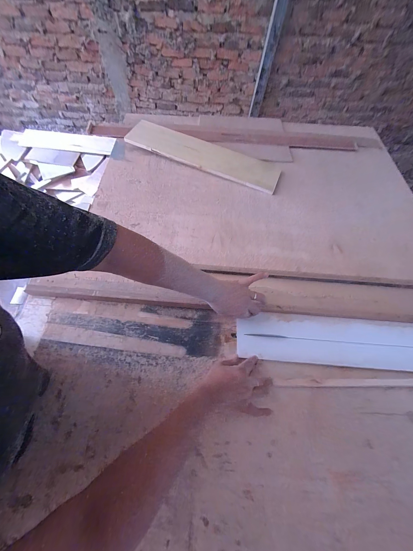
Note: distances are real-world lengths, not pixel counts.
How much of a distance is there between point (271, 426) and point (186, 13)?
6.930 ft

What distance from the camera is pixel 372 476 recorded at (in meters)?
0.469

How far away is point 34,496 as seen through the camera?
15.45 inches

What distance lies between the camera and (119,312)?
1.853 feet

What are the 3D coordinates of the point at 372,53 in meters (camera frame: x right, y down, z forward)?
(1.235, -1.681, 1.596)

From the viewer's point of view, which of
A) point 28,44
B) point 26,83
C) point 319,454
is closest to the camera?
point 319,454

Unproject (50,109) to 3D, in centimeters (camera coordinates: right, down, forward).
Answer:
(-136.2, -144.0, 171.7)

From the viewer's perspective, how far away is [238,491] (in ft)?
1.415

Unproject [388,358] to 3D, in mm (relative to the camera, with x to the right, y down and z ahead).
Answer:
(452, 206, 558)

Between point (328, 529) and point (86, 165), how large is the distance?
92.03 inches

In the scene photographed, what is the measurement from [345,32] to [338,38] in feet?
0.155

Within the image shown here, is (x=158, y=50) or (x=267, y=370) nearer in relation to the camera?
(x=267, y=370)

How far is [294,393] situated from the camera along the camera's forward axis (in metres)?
0.517

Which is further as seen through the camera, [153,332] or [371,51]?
[371,51]

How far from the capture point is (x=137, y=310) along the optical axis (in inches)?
22.49

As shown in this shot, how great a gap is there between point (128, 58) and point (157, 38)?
253 mm

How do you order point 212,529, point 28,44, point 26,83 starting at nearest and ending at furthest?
1. point 212,529
2. point 28,44
3. point 26,83

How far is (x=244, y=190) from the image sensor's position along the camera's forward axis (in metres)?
0.816

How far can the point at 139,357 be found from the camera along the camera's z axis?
1.703 feet

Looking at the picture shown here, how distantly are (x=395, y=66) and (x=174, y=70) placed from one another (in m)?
1.725

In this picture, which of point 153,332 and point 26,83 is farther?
point 26,83

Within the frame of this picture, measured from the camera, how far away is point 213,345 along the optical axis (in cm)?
55.1

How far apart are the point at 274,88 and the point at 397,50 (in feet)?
2.878
